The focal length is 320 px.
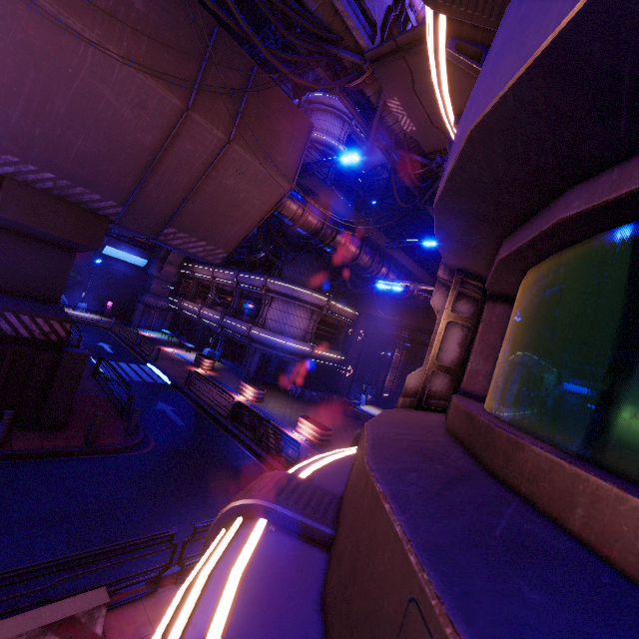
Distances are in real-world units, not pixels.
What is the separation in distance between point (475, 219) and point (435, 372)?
7.31 feet

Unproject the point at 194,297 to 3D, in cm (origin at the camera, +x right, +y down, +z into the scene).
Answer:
(-1532, -275, 3906)

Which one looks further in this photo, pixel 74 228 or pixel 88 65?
pixel 74 228

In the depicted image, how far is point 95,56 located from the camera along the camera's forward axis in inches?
307

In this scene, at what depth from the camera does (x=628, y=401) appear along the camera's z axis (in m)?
1.15

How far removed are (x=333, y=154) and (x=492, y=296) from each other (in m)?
37.8

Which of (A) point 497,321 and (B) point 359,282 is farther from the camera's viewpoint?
(B) point 359,282

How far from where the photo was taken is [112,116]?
886 centimetres

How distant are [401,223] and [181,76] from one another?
2481 centimetres

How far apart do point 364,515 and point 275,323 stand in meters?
27.4

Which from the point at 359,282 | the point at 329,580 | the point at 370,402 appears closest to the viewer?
the point at 329,580

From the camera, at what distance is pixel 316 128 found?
36.2m

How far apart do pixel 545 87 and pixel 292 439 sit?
45.5ft

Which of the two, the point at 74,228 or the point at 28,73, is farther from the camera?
the point at 74,228

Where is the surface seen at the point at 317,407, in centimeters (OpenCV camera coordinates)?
(-20, 722, 2609)

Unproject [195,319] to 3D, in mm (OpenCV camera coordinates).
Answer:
(-13945, -56, 35844)

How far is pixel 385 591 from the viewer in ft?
3.16

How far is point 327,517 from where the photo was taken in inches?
77.9

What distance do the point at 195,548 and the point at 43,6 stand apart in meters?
12.9

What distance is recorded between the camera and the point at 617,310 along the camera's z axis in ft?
4.29

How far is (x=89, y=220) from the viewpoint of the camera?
35.6 ft

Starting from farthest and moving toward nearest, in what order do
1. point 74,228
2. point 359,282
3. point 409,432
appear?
point 359,282
point 74,228
point 409,432

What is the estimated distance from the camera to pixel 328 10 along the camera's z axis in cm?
872
